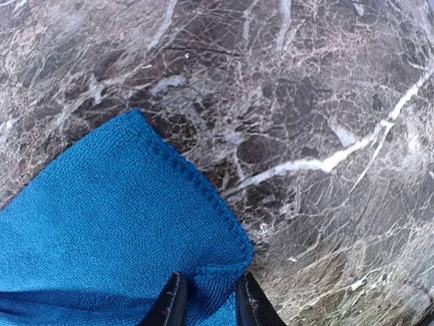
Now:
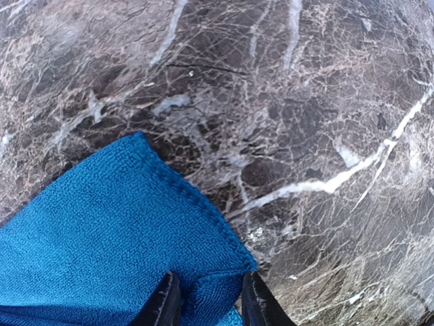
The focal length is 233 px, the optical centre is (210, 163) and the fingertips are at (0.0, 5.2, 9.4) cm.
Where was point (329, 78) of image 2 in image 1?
[322, 59]
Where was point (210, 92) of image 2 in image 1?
[205, 72]
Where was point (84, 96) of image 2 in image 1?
[85, 79]
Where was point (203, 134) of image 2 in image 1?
[199, 112]
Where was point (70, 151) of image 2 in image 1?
[72, 131]
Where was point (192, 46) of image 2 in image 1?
[187, 30]
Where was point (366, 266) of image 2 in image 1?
[367, 250]
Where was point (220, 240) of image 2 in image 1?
[215, 217]
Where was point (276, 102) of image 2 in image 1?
[269, 82]
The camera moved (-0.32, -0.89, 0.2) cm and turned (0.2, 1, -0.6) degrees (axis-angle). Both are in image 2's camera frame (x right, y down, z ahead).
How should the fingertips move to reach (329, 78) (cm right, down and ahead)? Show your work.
Match in image 1: (322, 59)
Lens distortion: too large to triangulate
Depth ≈ 9.3 cm
Right of the camera ≈ 5.5 cm
Down from the camera ≈ -3.9 cm
From the fingertips = (right, down, depth) - fingertips = (5.5, -3.9, 9.3) - (0.0, 5.2, 9.4) = (5.5, -9.1, -0.1) cm
Between the fingers? no
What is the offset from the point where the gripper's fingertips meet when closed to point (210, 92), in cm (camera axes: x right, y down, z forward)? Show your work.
Match in image 1: (205, 72)
Lens distortion: too large to triangulate
Depth ≈ 8.9 cm
Right of the camera = (x - centre x) × depth / focal length = (210 - 210) × 8.9 / 233 = 0.0 cm
Down from the camera = (y - centre y) × depth / focal length = (92 - 163) × 8.9 / 233 = -2.7 cm
From the fingertips = (right, down, depth) - fingertips = (0.0, -2.7, 8.9) - (0.0, 5.2, 9.4) = (0.0, -7.9, -0.5) cm
Between the fingers? no
